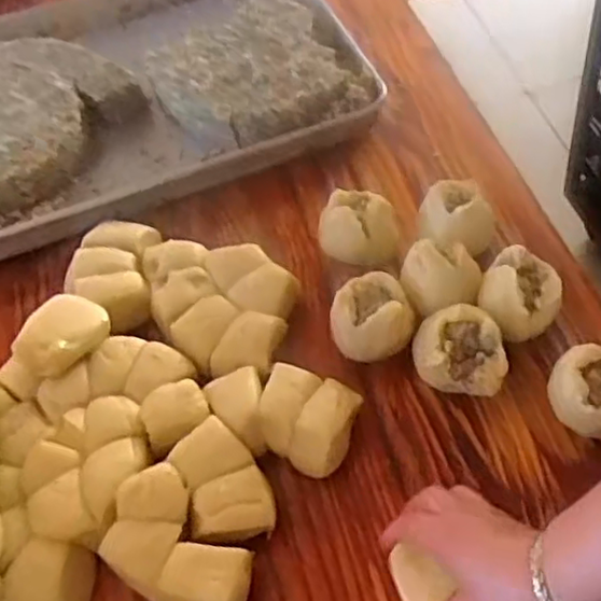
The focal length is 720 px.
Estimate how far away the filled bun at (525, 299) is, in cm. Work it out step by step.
Endpoints: (555, 270), (505, 339)
Physical size ≈ 7.8 cm
Apparent size = √((555 − 505)² + (339 − 270)²) = 85 px
Depth = focal length × physical size ÷ apparent size = 720 × 7.8 ÷ 85 = 66.1 cm
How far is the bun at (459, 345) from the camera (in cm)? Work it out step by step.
Endpoints: (411, 350), (505, 350)
Physical size ≈ 8.1 cm
Apparent size = 505 − 411 = 94 px
Depth = focal length × physical size ÷ apparent size = 720 × 8.1 ÷ 94 = 62.0 cm
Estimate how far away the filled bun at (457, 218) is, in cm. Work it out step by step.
Endpoints: (472, 180), (472, 256)
Physical size ≈ 7.5 cm
Apparent size = 256 − 180 = 76 px
Depth = focal length × physical size ÷ apparent size = 720 × 7.5 ÷ 76 = 71.1 cm
